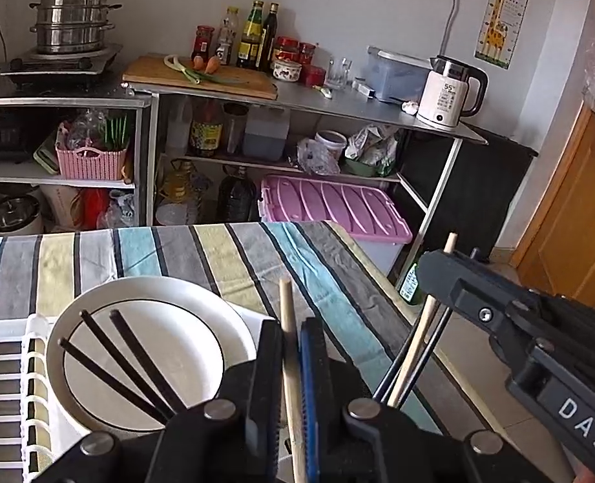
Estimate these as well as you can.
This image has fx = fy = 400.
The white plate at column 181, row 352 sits 0.288 metres from the camera.
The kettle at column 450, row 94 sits 1.158 metres from the camera.
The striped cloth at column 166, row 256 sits 0.458 metres from the camera.
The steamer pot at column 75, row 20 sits 0.900 metres from the camera.
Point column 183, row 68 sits 0.999 metres from the camera.
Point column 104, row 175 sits 1.061 metres from the camera.
